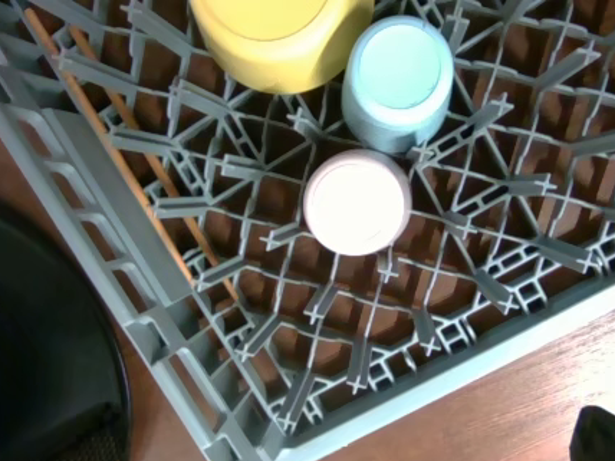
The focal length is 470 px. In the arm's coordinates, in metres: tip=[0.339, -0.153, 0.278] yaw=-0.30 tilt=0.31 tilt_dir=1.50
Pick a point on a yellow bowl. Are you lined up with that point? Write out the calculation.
Yellow bowl: at (280, 42)
Where the gripper would land: (375, 259)
Offset right in the image ≈ -0.054 m
Offset up in the image ≈ 0.136 m
Image right, in the arm's axes = (cos(yaw), sin(yaw)) = (cos(-0.30), sin(-0.30)) = (0.955, -0.296)
Image up, in the arm's axes = (-sin(yaw), cos(yaw)) = (0.296, 0.955)
Move = offset right × image right + offset up × image up = -0.054 × (0.955, -0.296) + 0.136 × (0.296, 0.955) = (-0.011, 0.146) m
Goal = tip + move = (0.339, -0.153) + (-0.011, 0.146) = (0.328, -0.007) m
Distance to move = √((-0.011)² + 0.146²) = 0.146 m
Lined up (within 0.02 m)? 0.146 ≥ 0.02, so no
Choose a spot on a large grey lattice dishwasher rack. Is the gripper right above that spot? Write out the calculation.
Large grey lattice dishwasher rack: at (474, 296)
Where the gripper would land: (375, 259)
Offset right in the image ≈ 0.078 m
Offset up in the image ≈ -0.030 m
Image right, in the arm's axes = (cos(yaw), sin(yaw)) = (cos(-0.30), sin(-0.30)) = (0.955, -0.296)
Image up, in the arm's axes = (-sin(yaw), cos(yaw)) = (0.296, 0.955)
Move = offset right × image right + offset up × image up = 0.078 × (0.955, -0.296) + (-0.030) × (0.296, 0.955) = (0.066, -0.052) m
Goal = tip + move = (0.339, -0.153) + (0.066, -0.052) = (0.405, -0.205) m
Distance to move = √(0.066² + (-0.052)²) = 0.084 m
Lined up (within 0.02 m)? 0.084 ≥ 0.02, so no
